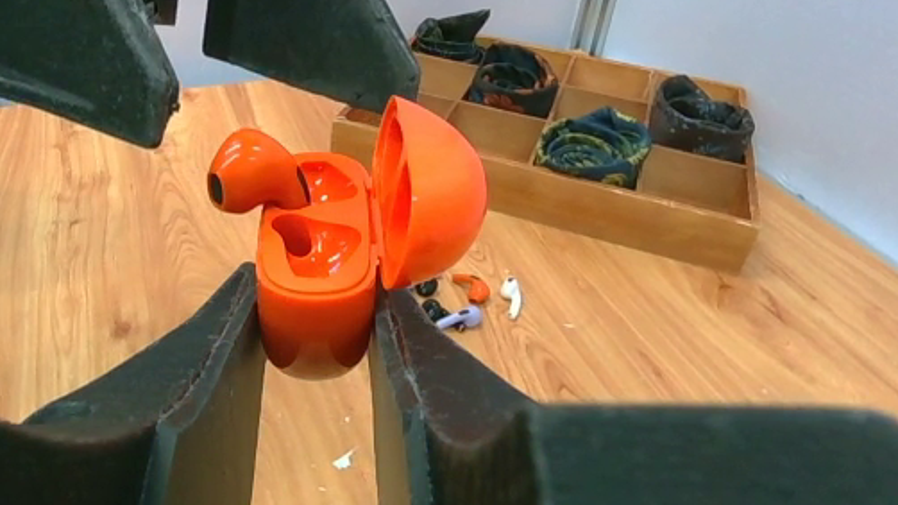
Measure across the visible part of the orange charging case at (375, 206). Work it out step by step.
Actual span ≈ 4.7 cm
Opposite edges: (261, 323), (453, 128)
Span in pixels = sqrt((453 - 261)^2 + (323 - 128)^2) = 274 px
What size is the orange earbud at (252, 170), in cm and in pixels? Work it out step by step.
Actual span ≈ 1.6 cm
Opposite edges: (210, 173), (298, 167)
Span in pixels = sqrt((298 - 210)^2 + (173 - 167)^2) = 88 px
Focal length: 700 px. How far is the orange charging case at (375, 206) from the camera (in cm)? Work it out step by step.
Distance = focal length * actual span / span in pixels = 700 * 4.7 / 274 = 12.0 cm
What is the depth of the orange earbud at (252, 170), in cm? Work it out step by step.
Distance = focal length * actual span / span in pixels = 700 * 1.6 / 88 = 12.7 cm
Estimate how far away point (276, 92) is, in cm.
75.2
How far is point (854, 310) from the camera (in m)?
0.507
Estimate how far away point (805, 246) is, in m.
0.572
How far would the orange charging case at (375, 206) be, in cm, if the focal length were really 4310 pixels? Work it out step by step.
Distance = focal length * actual span / span in pixels = 4310 * 4.7 / 274 = 73.9 cm
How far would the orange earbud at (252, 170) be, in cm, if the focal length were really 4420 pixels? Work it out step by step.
Distance = focal length * actual span / span in pixels = 4420 * 1.6 / 88 = 80.4 cm
